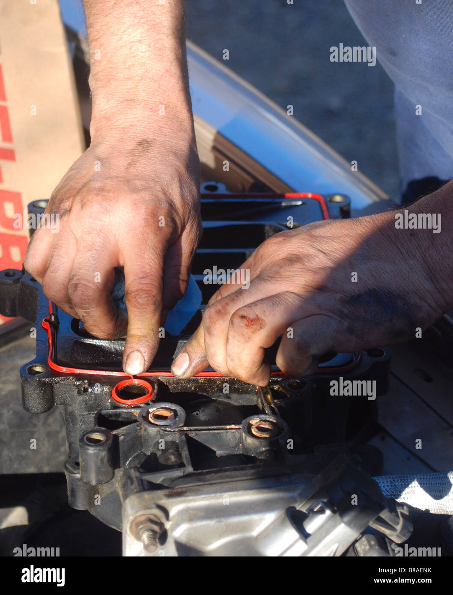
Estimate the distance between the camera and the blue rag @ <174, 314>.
Roughly 65.5cm.
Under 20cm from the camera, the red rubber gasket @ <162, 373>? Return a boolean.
False
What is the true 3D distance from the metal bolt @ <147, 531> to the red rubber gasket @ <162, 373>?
Roughly 13.9cm.
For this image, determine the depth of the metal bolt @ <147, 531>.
Roughly 48.0cm.
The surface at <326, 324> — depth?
Roughly 53.1cm.
